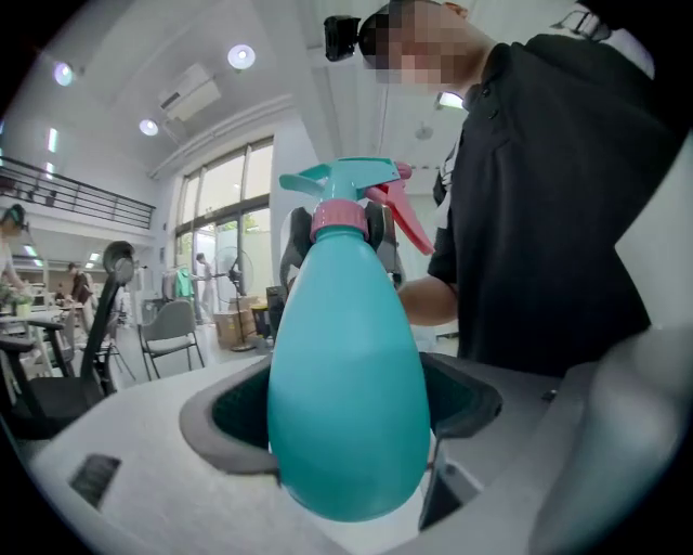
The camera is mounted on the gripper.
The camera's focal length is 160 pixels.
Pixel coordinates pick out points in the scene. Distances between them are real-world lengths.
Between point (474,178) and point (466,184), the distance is 2 centimetres.
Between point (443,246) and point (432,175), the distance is 288 centimetres.
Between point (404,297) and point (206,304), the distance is 373 centimetres.
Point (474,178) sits 19 centimetres from the camera.
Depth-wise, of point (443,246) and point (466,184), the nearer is point (466,184).
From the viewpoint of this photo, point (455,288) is 31 centimetres away.
